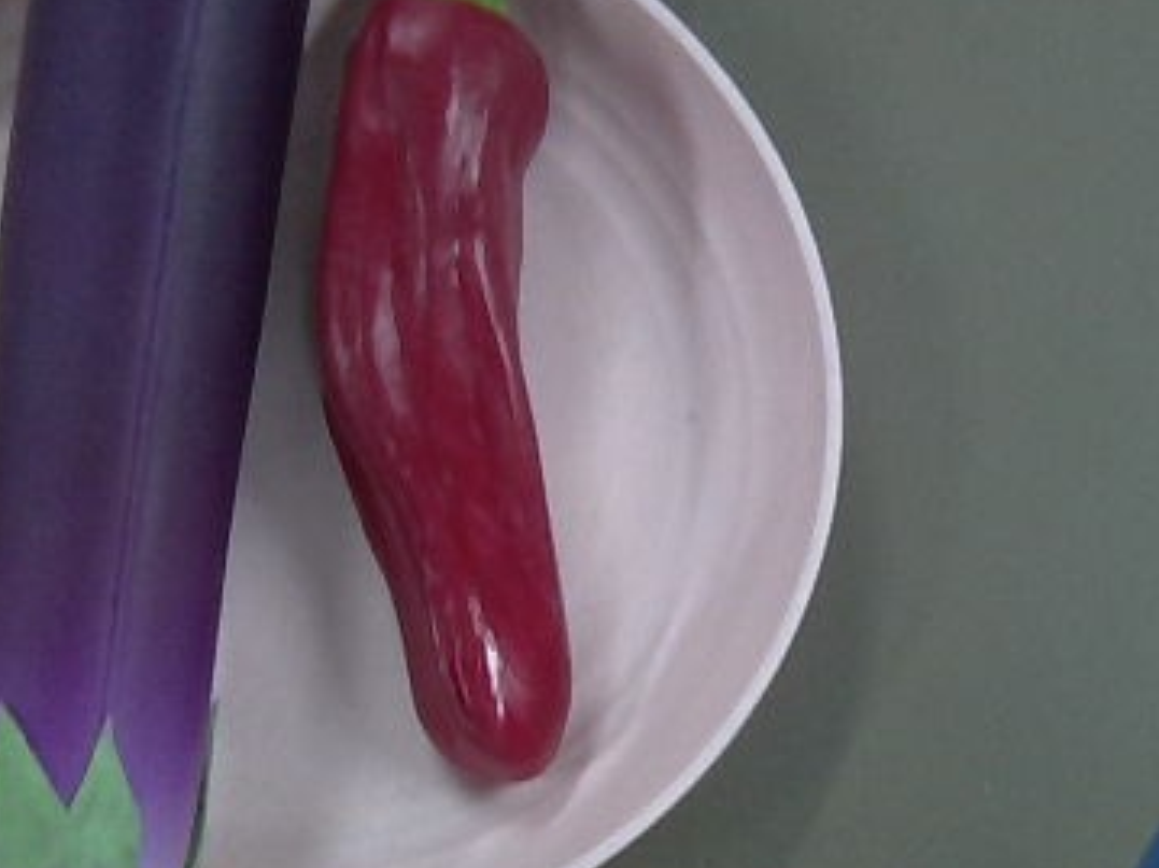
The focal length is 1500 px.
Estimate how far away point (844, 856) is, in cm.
29.2
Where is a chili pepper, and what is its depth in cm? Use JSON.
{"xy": [447, 88], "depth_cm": 24.7}
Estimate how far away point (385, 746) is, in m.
0.275
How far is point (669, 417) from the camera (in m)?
0.286
